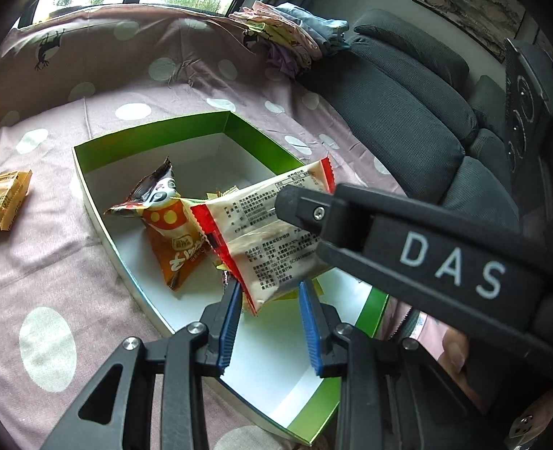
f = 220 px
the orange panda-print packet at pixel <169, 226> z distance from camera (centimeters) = 15.1
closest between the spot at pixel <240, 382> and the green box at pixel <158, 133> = spot at pixel <240, 382>
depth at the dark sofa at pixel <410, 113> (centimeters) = 59.6
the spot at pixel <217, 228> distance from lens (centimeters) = 12.0
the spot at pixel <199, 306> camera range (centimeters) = 16.4
